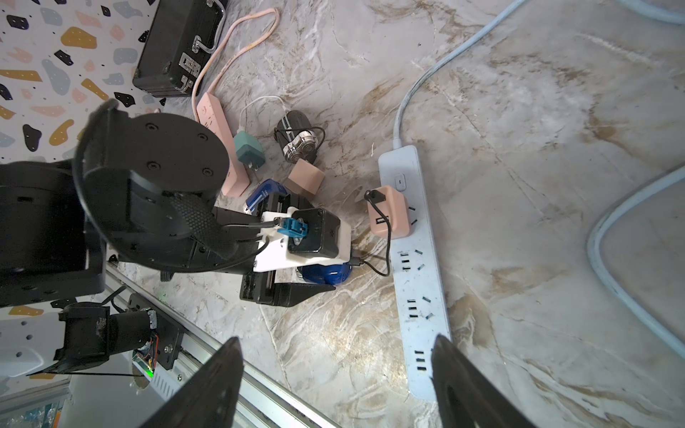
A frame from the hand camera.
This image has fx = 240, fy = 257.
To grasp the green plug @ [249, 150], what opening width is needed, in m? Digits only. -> 0.045
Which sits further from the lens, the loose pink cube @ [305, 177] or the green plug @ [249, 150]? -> green plug
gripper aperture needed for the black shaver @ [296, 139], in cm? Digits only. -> 5.4
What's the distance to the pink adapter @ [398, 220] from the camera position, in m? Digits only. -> 0.213
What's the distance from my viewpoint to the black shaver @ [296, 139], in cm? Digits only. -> 33.6
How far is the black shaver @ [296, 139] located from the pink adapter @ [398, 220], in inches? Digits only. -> 7.7
